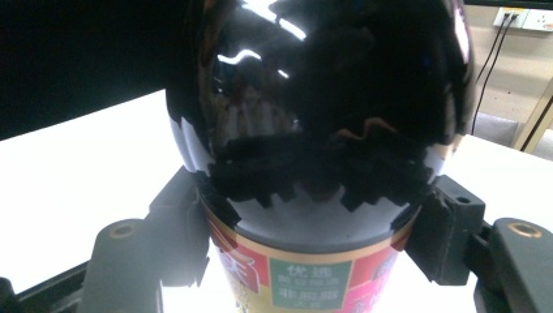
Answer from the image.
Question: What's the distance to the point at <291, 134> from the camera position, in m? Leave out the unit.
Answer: 0.048

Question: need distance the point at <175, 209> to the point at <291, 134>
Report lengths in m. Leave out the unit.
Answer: 0.040

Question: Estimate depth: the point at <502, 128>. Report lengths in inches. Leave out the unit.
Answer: 51.2

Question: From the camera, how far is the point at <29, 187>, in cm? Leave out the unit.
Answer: 27.9

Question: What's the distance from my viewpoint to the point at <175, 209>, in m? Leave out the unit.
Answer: 0.072

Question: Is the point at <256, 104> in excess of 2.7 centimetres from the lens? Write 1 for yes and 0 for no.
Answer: 1

